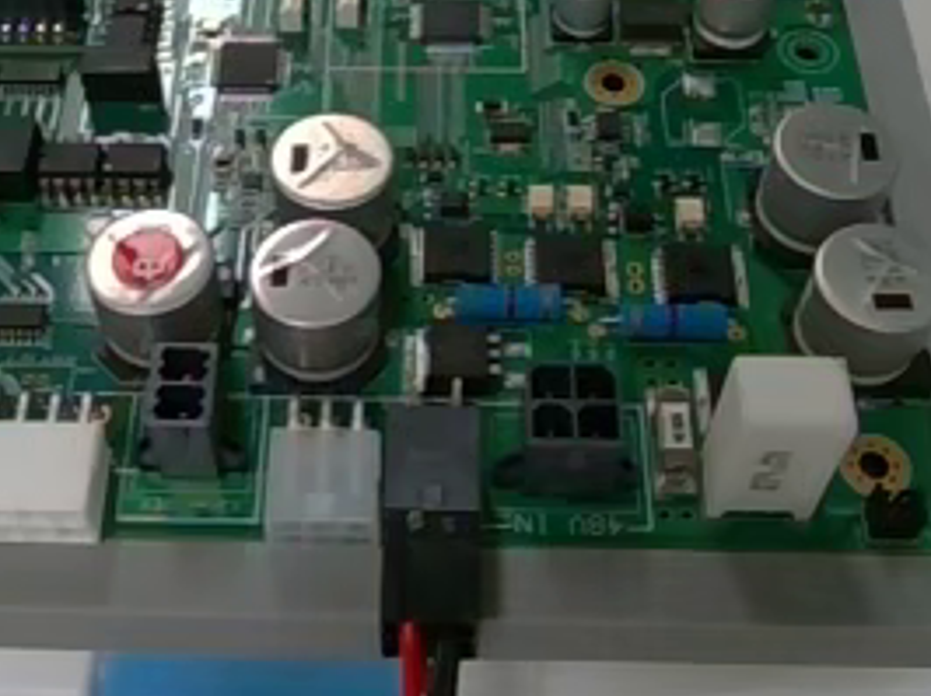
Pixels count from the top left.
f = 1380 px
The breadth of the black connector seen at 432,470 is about 1.2 centimetres.
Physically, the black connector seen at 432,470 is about 3.0 centimetres in length.
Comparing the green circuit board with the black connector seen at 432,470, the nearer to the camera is the black connector.
